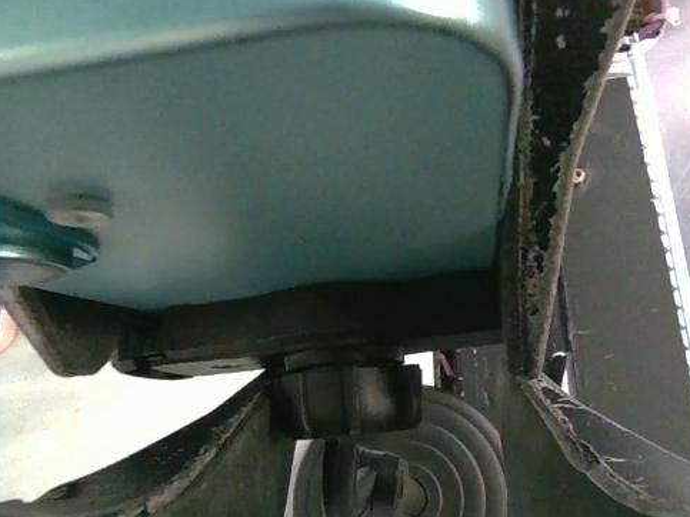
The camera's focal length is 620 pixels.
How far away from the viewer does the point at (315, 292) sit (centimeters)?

11.1 cm.

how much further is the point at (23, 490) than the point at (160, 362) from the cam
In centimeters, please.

20.1 cm.

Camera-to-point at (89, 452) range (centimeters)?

32.9 cm.

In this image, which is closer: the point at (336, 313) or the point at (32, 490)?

The point at (336, 313).

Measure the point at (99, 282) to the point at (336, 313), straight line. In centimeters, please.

3.9 cm.

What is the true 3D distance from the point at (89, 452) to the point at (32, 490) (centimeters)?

3.3 cm.

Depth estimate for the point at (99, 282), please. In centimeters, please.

10.0 cm.

